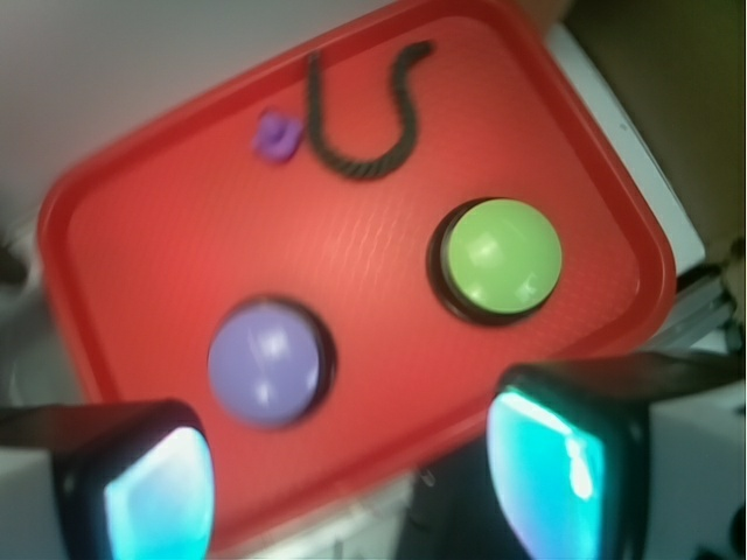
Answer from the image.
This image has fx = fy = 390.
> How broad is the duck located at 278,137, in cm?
3.1cm
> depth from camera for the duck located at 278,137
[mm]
282mm
